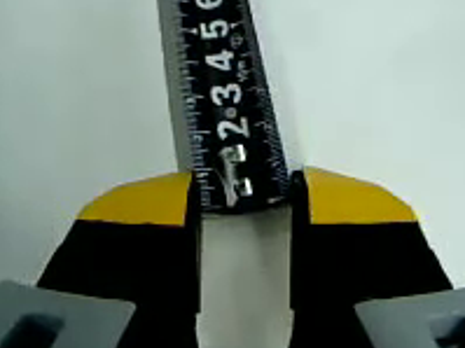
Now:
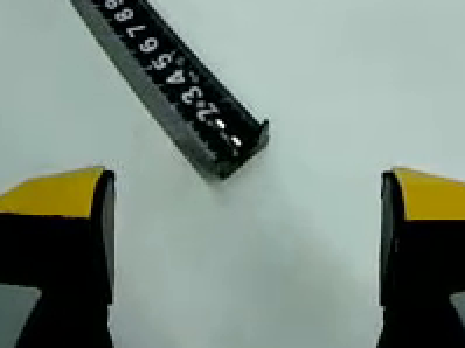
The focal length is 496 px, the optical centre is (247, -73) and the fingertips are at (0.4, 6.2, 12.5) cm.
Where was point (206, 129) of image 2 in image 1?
[217, 155]
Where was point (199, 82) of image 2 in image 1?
[245, 82]
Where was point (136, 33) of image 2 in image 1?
out of view
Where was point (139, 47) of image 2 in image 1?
out of view
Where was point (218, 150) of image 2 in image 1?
[215, 191]
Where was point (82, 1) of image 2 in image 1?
out of view
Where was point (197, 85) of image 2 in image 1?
[240, 84]
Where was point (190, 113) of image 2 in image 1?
[210, 118]
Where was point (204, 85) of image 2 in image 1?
[249, 89]
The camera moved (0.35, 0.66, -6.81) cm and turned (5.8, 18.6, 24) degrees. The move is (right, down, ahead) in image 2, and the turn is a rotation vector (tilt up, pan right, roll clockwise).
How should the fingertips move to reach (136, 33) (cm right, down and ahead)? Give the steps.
In image 1: out of view, so can't triangulate
Estimated depth ≈ 20.3 cm
Right of the camera ≈ -4.7 cm
Down from the camera ≈ 4.5 cm
Offset = (right, down, depth) - fingertips = (-4.7, 4.5, 20.3) - (0.4, 6.2, 12.5) = (-5.1, -1.7, 7.8) cm
If I closed now, would that point be between the fingertips? no
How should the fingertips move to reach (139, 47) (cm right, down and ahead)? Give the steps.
In image 1: out of view, so can't triangulate
Estimated depth ≈ 19.9 cm
Right of the camera ≈ -4.5 cm
Down from the camera ≈ 5.0 cm
Offset = (right, down, depth) - fingertips = (-4.5, 5.0, 19.9) - (0.4, 6.2, 12.5) = (-4.9, -1.2, 7.4) cm
If I closed now, would that point be between the fingertips? no
